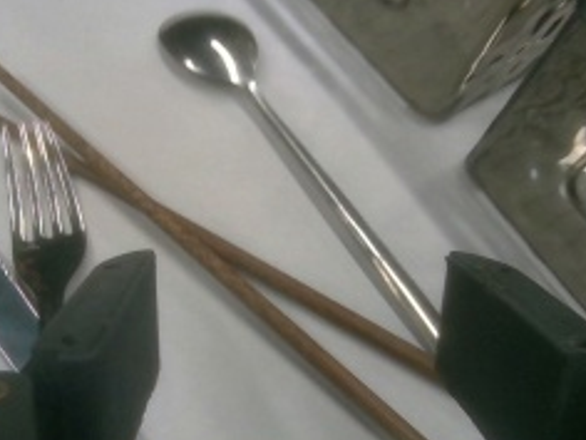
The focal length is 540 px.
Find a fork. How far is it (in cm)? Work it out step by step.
Location: (48, 227)
Edges: (10, 226), (81, 219)
Size in pixels = √((81 - 10)² + (226 - 219)²) = 71 px
Actual size ≈ 2.4 cm
Depth = focal length · actual size / size in pixels = 540 · 2.4 / 71 = 18.3 cm
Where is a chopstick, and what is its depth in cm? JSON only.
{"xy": [319, 356], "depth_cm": 17.2}
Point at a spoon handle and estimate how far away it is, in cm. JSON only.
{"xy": [403, 294], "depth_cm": 18.9}
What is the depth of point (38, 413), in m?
0.07
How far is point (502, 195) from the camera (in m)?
0.20
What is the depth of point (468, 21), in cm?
18.0
